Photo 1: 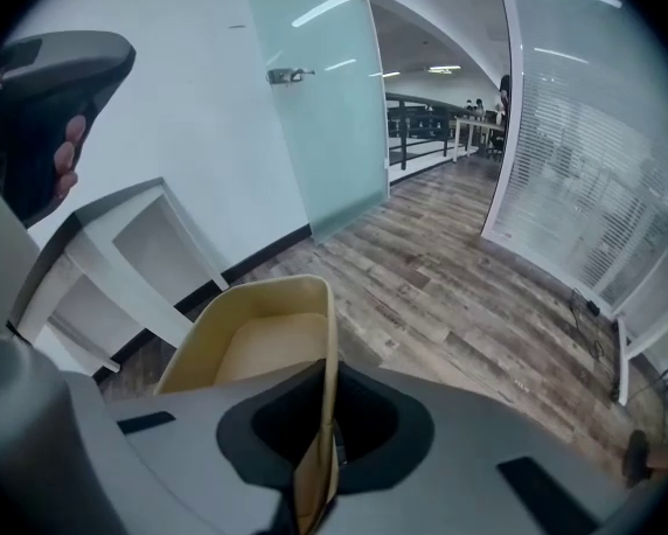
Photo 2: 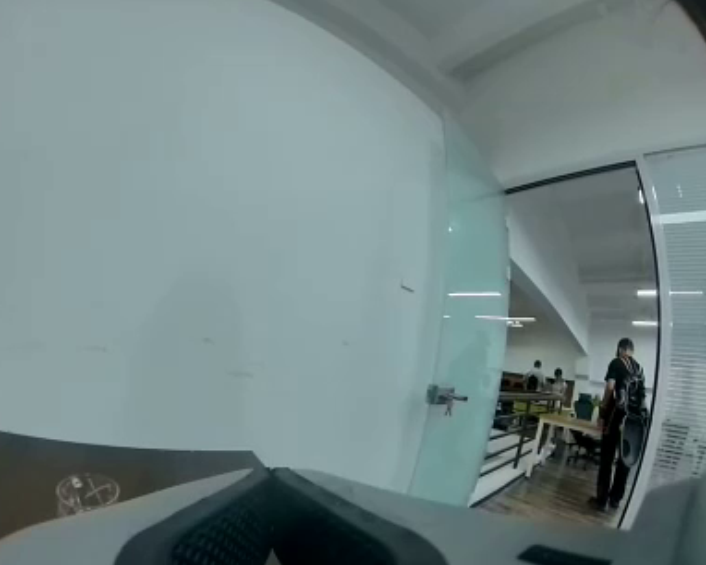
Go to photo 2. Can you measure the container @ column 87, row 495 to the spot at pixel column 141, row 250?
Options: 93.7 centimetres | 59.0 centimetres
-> 59.0 centimetres
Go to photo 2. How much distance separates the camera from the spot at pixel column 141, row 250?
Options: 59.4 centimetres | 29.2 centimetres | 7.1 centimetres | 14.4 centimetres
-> 59.4 centimetres
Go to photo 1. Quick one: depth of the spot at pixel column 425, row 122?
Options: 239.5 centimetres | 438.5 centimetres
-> 239.5 centimetres
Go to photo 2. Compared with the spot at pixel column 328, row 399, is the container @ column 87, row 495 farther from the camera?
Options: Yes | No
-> No
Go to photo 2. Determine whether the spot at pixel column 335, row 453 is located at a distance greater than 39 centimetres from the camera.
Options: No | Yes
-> Yes
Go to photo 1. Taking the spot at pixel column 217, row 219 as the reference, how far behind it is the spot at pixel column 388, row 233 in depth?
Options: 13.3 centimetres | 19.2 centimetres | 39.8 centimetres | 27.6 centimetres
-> 39.8 centimetres
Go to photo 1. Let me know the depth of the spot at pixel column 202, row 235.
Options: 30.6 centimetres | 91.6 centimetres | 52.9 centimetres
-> 91.6 centimetres
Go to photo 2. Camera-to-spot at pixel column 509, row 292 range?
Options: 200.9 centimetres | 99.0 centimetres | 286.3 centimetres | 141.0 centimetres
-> 200.9 centimetres
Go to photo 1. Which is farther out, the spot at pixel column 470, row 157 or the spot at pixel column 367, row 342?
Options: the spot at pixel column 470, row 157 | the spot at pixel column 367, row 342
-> the spot at pixel column 470, row 157
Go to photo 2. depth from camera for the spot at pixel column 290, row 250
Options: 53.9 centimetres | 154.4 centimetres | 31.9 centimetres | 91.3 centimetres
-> 91.3 centimetres
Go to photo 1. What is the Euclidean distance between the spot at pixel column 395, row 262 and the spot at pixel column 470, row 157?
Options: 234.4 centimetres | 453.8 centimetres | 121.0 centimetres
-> 453.8 centimetres
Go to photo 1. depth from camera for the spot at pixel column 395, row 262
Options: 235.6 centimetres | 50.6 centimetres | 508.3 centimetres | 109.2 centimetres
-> 109.2 centimetres
